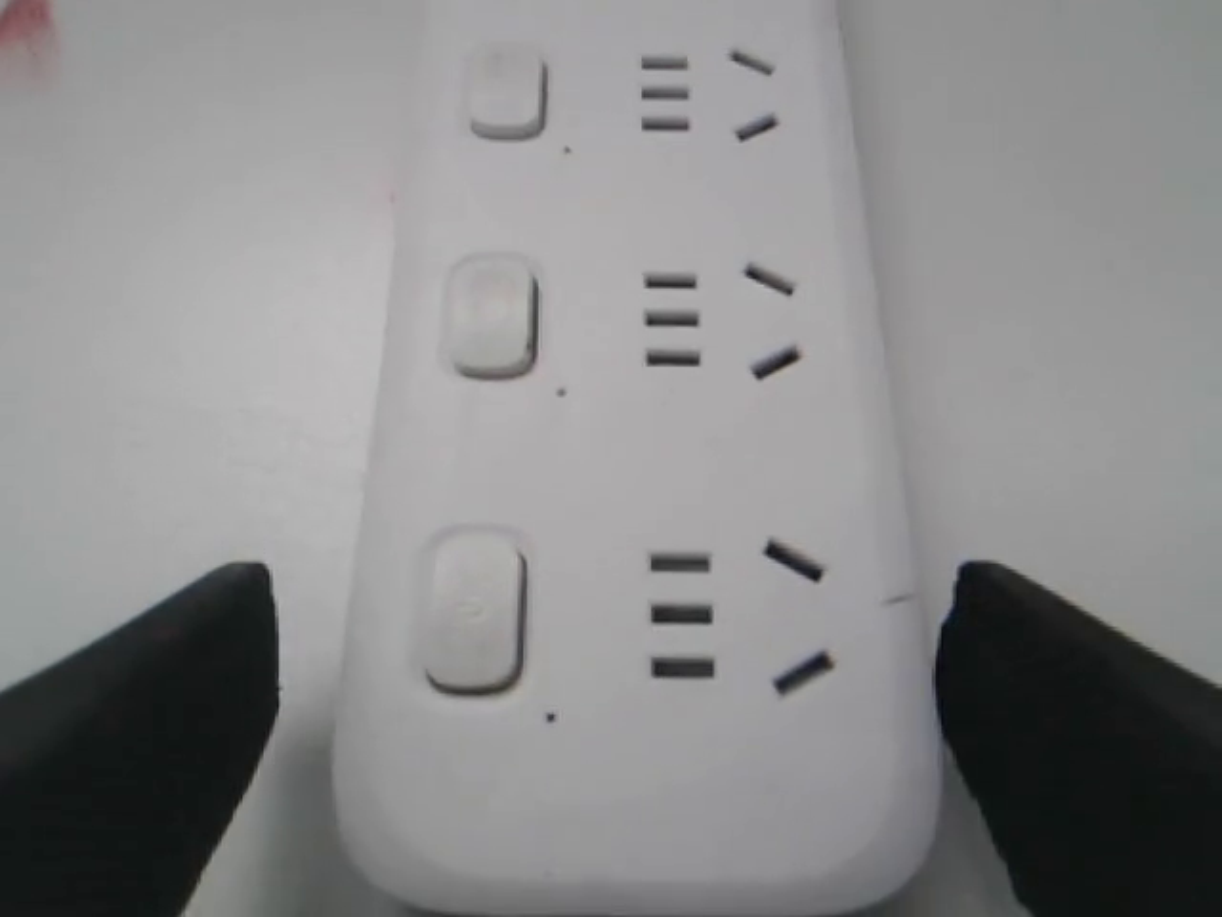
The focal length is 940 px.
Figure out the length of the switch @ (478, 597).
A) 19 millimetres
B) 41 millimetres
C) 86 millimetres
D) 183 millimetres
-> A
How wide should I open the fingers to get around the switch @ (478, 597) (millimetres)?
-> 12 millimetres
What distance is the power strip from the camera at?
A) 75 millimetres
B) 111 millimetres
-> B
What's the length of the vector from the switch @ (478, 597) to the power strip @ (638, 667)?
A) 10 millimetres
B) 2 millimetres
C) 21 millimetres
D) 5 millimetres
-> C
